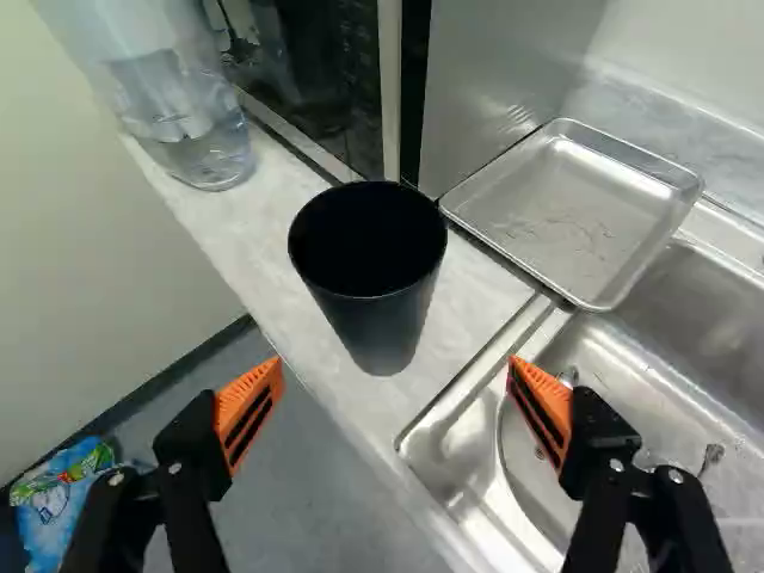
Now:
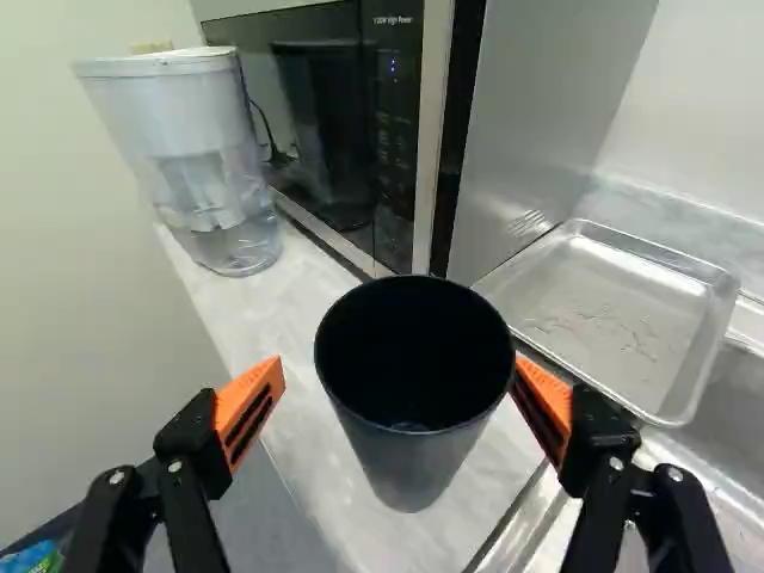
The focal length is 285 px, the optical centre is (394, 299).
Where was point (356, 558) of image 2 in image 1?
[344, 406]
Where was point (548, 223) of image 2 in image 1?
[534, 122]
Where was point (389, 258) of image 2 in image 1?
[364, 166]
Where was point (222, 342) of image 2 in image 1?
[213, 254]
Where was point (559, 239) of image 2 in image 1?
[543, 140]
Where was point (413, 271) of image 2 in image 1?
[384, 177]
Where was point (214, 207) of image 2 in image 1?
[178, 114]
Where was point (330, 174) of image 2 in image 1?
[295, 70]
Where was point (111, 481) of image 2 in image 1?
on the gripper
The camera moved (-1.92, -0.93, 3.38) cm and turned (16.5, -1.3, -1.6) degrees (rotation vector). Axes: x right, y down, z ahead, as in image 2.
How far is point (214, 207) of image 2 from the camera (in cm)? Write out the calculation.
Match in image 1: (178, 114)
Lens distortion: small
Corrected for the turn = (178, 114) rotated by (-16.5, 1.3, 1.6) degrees = (218, 212)
Shift in y = 212 - 207 = 5 px, too small to triangulate
Depth ≈ 36.8 cm
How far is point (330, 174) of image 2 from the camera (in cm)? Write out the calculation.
Match in image 1: (295, 70)
Lens distortion: small
Corrected for the turn = (295, 70) rotated by (-16.5, 1.3, 1.6) degrees = (322, 181)
Shift in x = 322 - 330 = -8 px, too small to triangulate
Depth ≈ 33.8 cm
